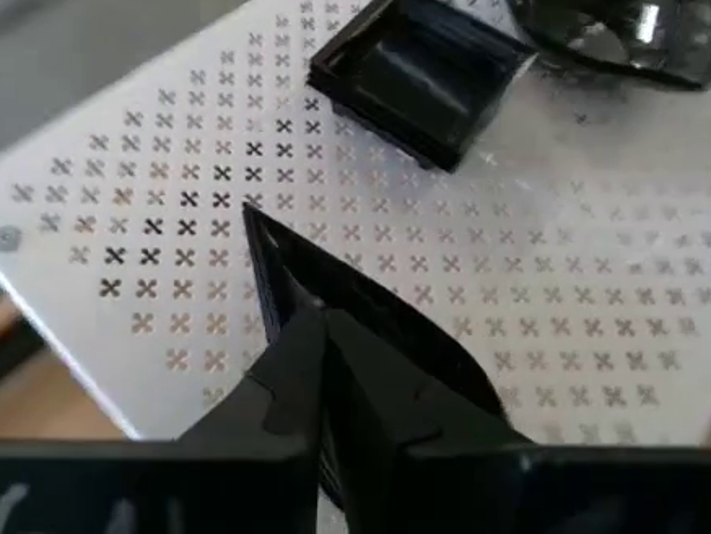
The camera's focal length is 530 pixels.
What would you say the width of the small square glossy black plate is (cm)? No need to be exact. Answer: 7 cm
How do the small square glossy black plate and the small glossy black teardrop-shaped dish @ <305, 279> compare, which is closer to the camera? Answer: the small glossy black teardrop-shaped dish
